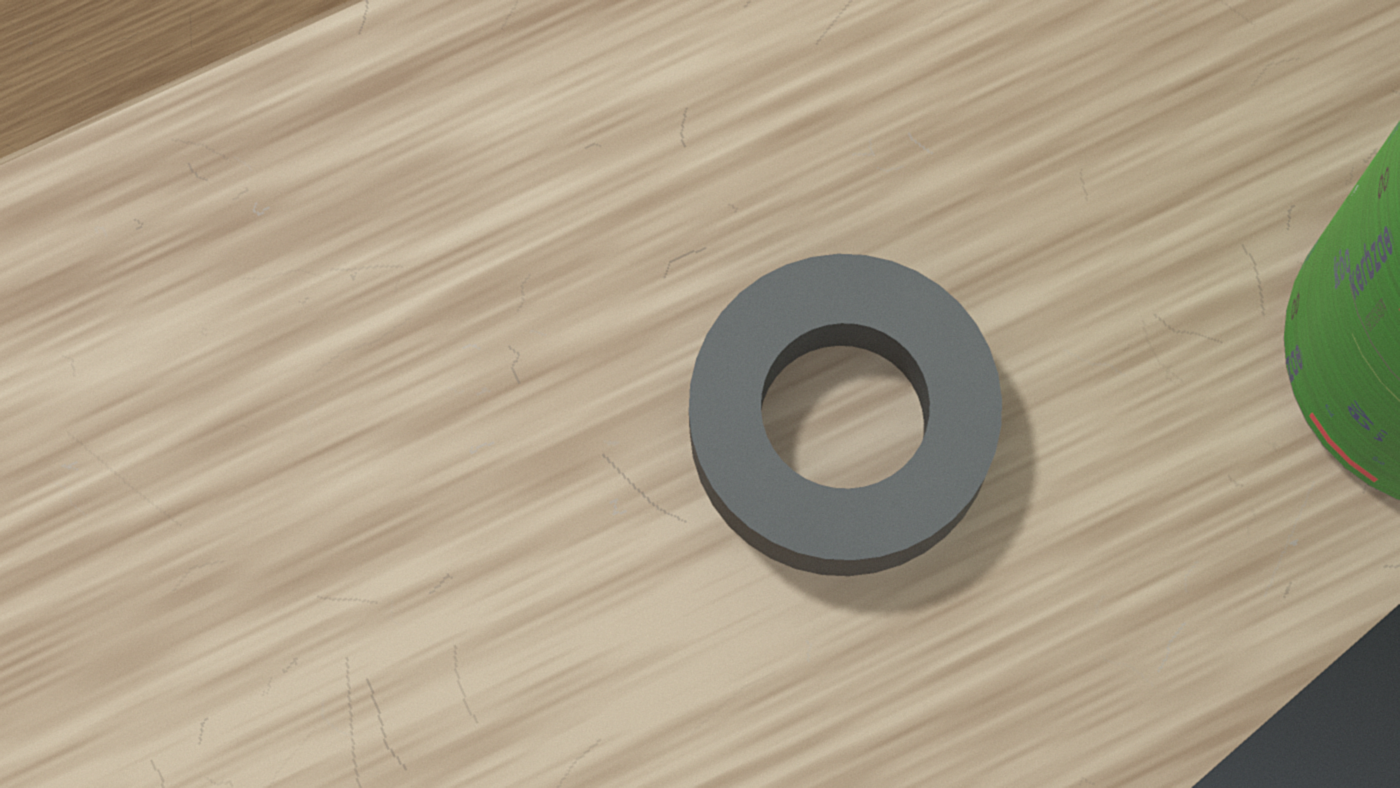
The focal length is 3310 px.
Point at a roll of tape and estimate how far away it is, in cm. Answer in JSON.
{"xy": [879, 325], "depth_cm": 62.9}
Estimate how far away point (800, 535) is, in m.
0.620
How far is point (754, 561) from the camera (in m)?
0.638
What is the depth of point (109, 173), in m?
0.656
